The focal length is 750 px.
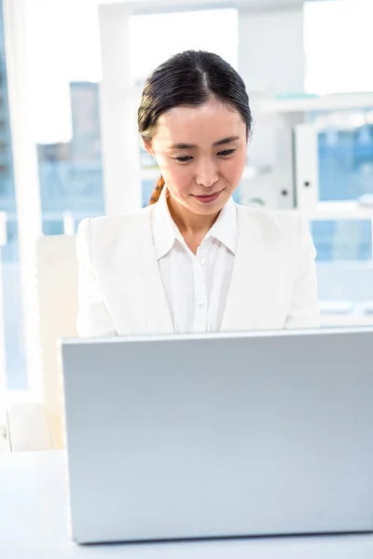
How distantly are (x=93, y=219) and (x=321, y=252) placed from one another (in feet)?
7.80

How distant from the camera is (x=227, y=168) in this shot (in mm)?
1306

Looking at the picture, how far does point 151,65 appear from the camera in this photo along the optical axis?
10.3 feet

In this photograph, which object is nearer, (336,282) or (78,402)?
(78,402)

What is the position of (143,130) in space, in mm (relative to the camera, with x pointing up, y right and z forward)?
(286, -83, 1441)

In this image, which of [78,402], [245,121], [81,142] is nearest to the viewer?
[78,402]

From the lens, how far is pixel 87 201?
451cm

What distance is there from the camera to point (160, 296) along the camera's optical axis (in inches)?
53.5

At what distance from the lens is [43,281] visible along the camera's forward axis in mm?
1725

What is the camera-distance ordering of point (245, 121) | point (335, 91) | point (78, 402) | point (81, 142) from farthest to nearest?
point (81, 142) > point (335, 91) > point (245, 121) > point (78, 402)

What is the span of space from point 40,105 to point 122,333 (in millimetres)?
2176

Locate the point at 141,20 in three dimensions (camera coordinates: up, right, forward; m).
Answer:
(1.06, -0.18, 3.06)

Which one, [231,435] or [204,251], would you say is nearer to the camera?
[231,435]

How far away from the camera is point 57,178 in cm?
439

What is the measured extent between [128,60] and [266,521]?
8.14 feet

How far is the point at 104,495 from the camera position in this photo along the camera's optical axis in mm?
844

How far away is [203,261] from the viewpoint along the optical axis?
4.85 ft

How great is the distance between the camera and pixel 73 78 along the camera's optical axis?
11.4ft

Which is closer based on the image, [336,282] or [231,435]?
[231,435]

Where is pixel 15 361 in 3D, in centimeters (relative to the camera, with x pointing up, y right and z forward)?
(-48, -100, 439)

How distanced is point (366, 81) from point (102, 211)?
168 centimetres

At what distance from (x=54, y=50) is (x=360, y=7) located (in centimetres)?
137

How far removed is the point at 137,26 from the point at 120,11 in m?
0.17
